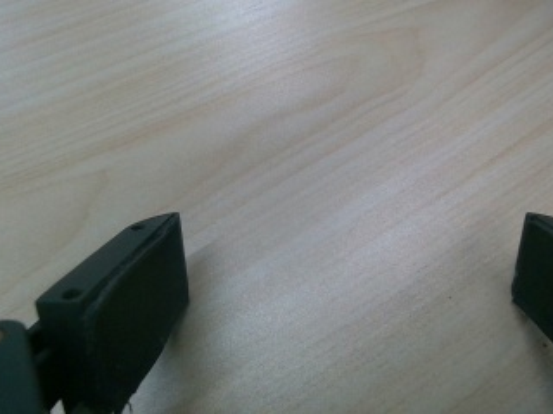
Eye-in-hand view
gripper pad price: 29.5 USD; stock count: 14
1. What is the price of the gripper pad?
29.5 USD
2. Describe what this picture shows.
A close view of a bare, light wood-grain surface, with the two dark jaws of a gripper coming in at the left and right edges.
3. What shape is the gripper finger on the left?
It is a blocky wedge with flat sides and a pointed upper corner.
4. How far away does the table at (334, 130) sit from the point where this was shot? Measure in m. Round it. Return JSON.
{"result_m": 0.13}
